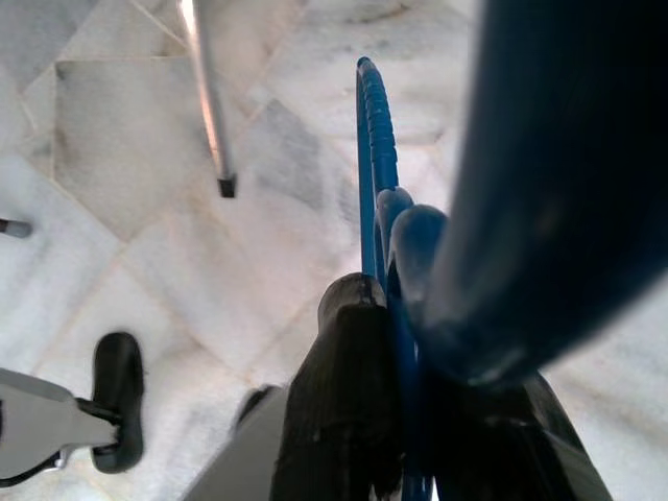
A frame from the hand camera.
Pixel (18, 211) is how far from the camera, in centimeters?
Approx. 67.6 cm.
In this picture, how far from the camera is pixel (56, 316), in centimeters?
Approx. 65.3 cm.
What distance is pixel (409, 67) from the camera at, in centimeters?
Approx. 70.3 cm.
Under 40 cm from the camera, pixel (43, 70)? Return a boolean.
False
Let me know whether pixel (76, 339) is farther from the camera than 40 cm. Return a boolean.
True
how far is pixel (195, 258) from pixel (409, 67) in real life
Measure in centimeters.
Approx. 46.9 cm.
